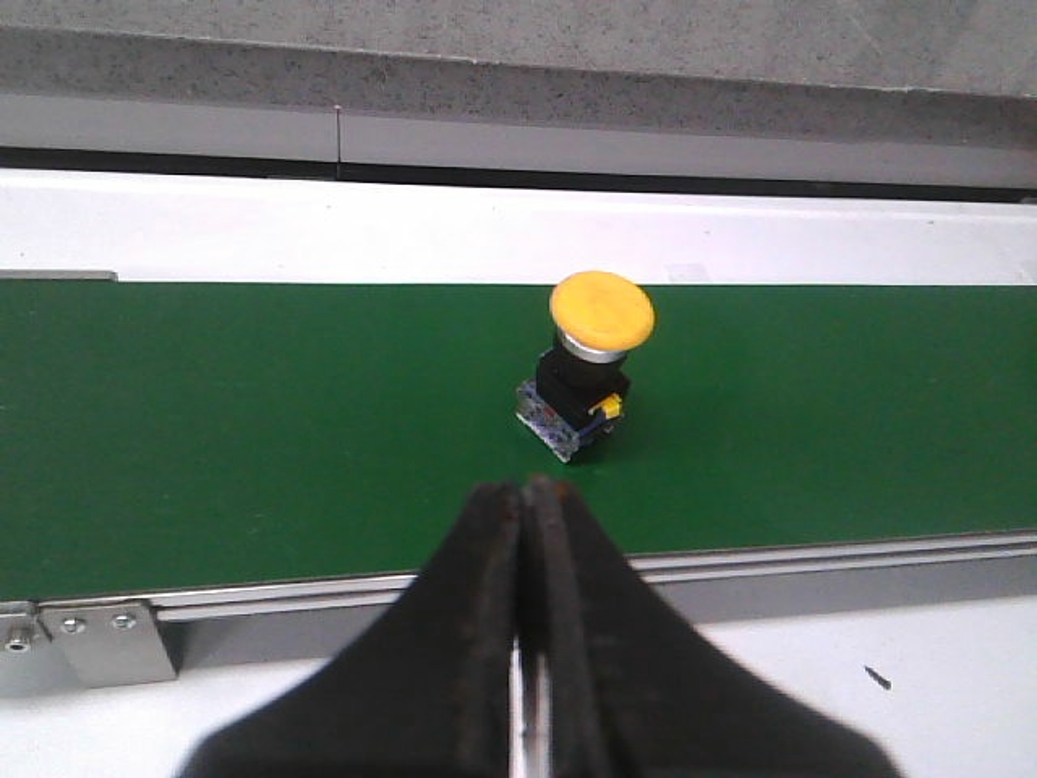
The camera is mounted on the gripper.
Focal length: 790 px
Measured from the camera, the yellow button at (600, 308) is 0.28 m away.
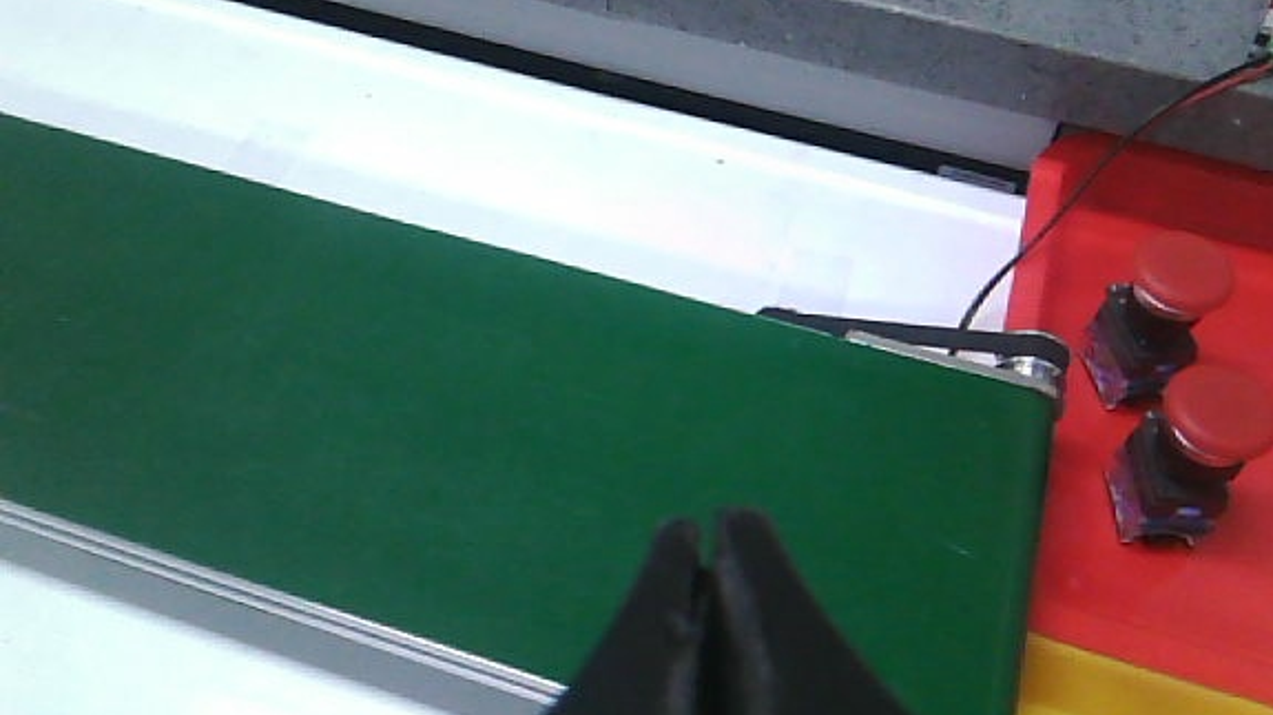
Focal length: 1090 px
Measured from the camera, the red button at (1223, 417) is 0.37 m away.
